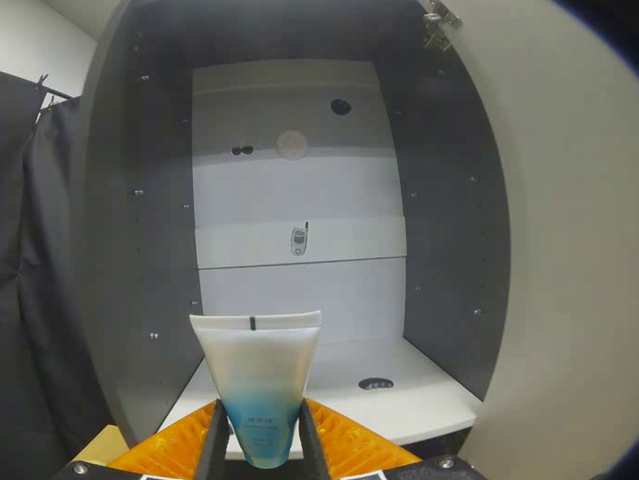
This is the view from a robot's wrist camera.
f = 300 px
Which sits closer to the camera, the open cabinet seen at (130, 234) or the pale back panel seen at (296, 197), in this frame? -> the open cabinet
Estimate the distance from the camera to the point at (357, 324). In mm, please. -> around 478 mm
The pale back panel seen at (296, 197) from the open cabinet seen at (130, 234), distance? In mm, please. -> around 285 mm
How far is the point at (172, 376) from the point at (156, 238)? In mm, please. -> around 183 mm
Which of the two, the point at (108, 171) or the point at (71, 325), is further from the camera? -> the point at (71, 325)
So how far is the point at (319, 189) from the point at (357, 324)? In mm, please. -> around 258 mm
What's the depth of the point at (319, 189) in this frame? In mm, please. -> around 482 mm
